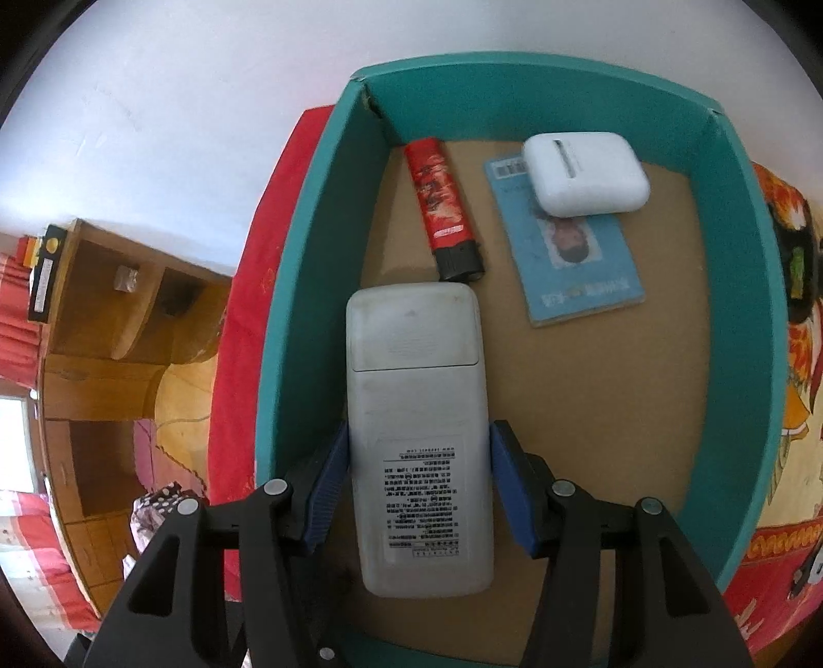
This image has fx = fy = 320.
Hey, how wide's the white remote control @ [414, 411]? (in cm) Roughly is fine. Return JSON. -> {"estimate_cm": 5}
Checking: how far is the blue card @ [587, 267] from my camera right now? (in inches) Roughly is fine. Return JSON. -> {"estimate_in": 5}
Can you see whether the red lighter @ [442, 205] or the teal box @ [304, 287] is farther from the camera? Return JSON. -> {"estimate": "red lighter"}
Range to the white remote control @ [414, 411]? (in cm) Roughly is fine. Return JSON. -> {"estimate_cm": 11}
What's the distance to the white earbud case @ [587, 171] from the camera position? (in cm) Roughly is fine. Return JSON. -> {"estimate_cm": 10}
